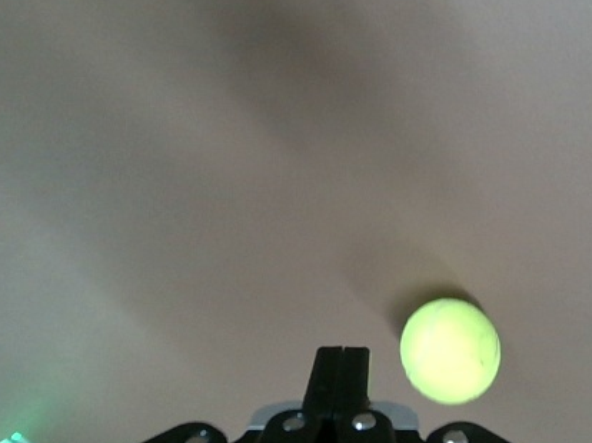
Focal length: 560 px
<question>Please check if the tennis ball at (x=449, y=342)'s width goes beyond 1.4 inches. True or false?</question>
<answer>true</answer>
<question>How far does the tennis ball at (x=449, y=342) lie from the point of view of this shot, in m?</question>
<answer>0.34 metres</answer>
